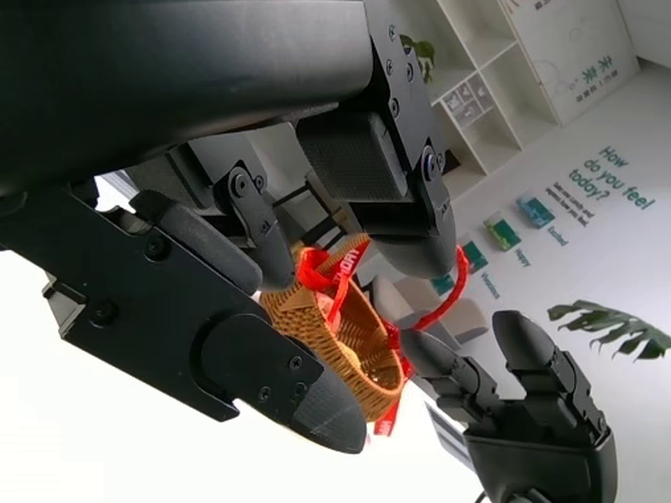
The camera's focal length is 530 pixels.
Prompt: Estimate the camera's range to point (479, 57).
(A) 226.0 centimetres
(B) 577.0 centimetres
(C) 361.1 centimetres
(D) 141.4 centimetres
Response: C

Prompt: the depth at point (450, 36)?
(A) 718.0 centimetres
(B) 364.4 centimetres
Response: B

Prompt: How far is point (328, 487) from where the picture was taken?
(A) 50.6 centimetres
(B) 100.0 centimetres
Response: A

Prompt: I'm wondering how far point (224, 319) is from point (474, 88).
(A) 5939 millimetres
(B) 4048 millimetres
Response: B

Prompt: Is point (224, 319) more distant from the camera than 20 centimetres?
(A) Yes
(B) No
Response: B

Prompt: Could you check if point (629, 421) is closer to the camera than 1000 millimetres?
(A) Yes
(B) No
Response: B

